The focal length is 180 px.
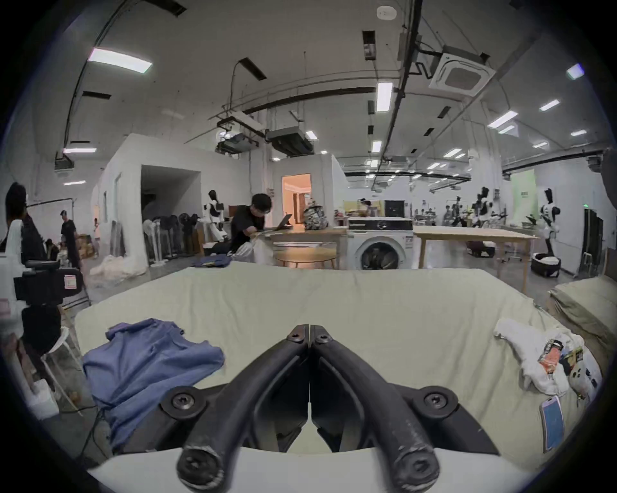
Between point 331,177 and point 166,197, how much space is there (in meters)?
6.006

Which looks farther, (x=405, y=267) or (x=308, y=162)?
(x=308, y=162)

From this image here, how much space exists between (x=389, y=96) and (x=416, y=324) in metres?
4.334

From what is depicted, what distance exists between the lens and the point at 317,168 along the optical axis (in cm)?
636.3

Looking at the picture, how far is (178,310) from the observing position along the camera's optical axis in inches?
22.69

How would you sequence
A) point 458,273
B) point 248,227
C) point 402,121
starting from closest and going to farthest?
point 458,273, point 248,227, point 402,121

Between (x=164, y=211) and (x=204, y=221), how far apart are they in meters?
3.263

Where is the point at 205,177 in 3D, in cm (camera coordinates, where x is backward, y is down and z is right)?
(-468.8, -208.0, -308.3)

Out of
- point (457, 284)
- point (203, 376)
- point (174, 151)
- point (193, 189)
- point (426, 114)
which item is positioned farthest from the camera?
point (426, 114)

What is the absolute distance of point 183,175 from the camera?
4.345 metres

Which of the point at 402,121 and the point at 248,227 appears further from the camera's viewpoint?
the point at 402,121

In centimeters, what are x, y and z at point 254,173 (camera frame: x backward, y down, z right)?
(-626.8, -272.0, -202.4)

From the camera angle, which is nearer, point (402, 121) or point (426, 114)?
point (426, 114)

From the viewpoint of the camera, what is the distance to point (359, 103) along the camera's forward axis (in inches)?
214.31

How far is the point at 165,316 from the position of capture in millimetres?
516

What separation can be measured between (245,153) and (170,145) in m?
3.185

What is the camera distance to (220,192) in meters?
5.267

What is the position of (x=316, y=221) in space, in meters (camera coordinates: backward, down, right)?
(-1.844, -0.256, 0.077)

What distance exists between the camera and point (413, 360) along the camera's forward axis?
34.0 centimetres

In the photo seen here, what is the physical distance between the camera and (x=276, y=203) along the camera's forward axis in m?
6.995

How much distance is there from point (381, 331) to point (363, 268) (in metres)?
1.170

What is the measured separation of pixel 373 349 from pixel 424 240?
1.389 m

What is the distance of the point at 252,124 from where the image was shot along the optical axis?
4034 mm
